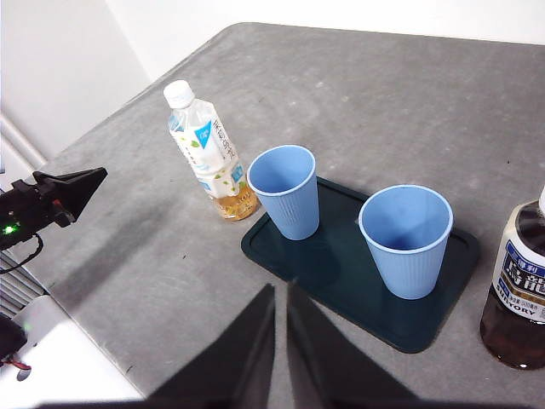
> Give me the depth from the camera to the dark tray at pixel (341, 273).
From the lens, the dark tray at pixel (341, 273) is about 453 millimetres away.
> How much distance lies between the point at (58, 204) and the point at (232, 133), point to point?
The vector from the point at (58, 204) to the point at (232, 133) has a length of 321 millimetres.
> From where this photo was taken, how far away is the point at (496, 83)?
The distance from the camera to the point at (496, 83) is 604 millimetres.
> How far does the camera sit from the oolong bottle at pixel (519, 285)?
The oolong bottle at pixel (519, 285) sits 265 millimetres from the camera.
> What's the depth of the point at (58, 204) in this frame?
The z-distance from the camera to the point at (58, 204) is 468 millimetres.
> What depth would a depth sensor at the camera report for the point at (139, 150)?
Seen from the camera, the point at (139, 150) lies at a depth of 740 millimetres.
